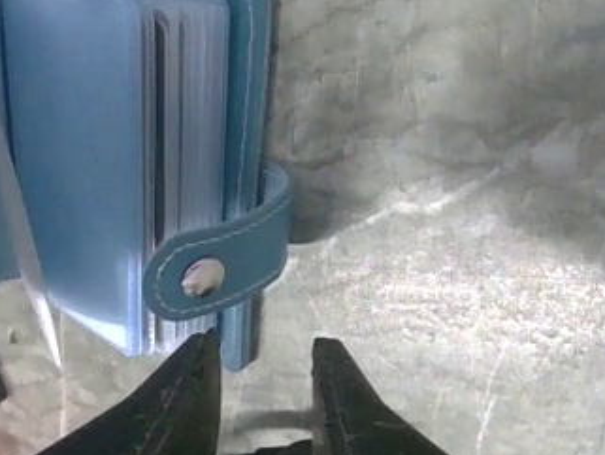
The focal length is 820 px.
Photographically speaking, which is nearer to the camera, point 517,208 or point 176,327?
point 517,208

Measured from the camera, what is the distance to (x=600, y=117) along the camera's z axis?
0.15 metres

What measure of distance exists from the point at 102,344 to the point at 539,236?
0.16 m

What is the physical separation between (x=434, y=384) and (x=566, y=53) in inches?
3.22

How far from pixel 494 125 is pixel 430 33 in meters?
0.02

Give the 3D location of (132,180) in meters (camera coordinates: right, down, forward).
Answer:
(-0.039, -0.011, 0.189)

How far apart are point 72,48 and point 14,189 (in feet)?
0.18

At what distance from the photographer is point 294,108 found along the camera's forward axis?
0.624ft

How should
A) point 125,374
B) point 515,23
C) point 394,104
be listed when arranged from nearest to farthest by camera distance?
point 515,23 < point 394,104 < point 125,374

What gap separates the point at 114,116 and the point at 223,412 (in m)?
0.10

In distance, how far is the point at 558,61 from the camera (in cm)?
15.1

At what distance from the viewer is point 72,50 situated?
0.19 metres

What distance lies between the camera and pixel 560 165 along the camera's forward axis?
6.18 inches

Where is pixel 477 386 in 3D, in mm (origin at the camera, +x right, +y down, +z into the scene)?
(40, 36, 184)

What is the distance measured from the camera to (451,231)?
176 millimetres

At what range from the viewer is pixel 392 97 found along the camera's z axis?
6.86 inches

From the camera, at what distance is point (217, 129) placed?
0.19 meters

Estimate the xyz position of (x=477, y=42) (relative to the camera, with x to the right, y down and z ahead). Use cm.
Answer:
(3.4, -3.6, 15.9)

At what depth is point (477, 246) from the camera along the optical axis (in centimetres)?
17.3

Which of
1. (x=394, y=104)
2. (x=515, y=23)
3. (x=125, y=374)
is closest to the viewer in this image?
(x=515, y=23)

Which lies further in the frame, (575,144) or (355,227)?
(355,227)

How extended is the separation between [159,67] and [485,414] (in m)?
0.11
